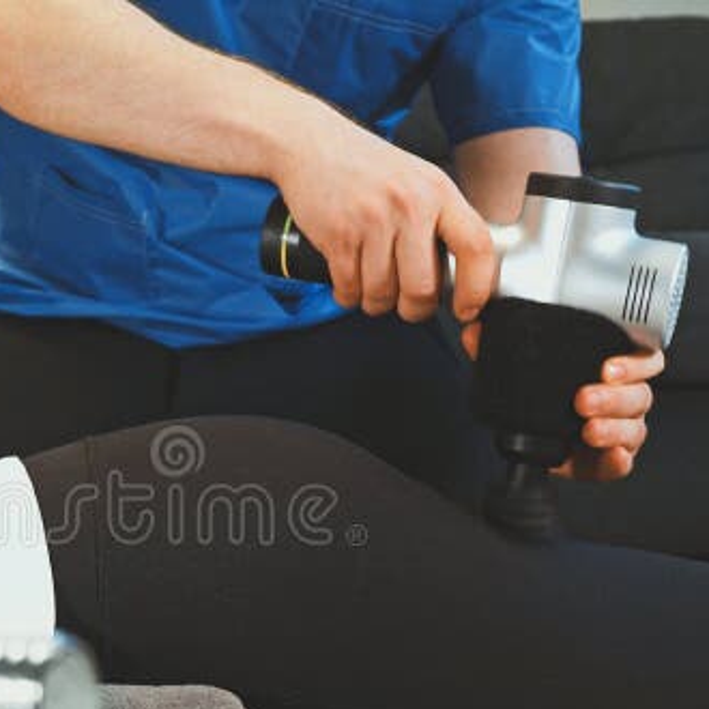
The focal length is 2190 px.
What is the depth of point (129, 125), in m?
1.492
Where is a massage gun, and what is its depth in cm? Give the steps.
Pixel: (544, 321)
Edges: (488, 514), (626, 187)
Size in the image = √((626 - 488)² + (514 - 187)²) = 355 px
True size ≈ 22.8 cm
Depth = focal length · true size / size in the image = 2190 · 22.8 / 355 = 140.7 cm
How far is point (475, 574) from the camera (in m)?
1.455
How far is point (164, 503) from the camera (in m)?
1.447
